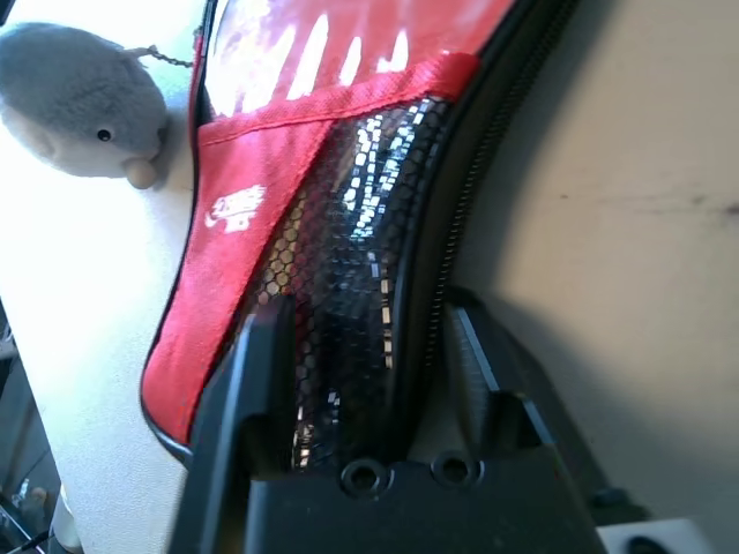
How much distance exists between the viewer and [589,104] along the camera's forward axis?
0.115 meters

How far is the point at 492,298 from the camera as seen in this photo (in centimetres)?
12.1

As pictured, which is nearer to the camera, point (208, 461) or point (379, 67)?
point (208, 461)

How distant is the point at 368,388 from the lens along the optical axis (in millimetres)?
108

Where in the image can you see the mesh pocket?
(346, 230)

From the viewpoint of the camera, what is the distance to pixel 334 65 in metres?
0.137

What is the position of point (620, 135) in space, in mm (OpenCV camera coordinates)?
(63, -34, 110)

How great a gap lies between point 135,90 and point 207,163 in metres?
0.071

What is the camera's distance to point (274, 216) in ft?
0.442

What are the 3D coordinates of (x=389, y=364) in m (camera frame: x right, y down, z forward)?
(0.006, 0.020, 0.106)

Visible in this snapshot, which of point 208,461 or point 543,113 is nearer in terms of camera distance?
point 208,461

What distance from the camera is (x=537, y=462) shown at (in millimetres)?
64

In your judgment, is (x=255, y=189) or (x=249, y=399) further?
(x=255, y=189)

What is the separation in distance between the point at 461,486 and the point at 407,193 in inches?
2.60

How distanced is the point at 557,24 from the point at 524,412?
100 millimetres

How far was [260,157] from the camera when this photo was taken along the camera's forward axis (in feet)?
0.475

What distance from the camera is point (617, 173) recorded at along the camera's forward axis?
0.108 meters

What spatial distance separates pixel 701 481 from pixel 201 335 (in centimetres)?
13.5
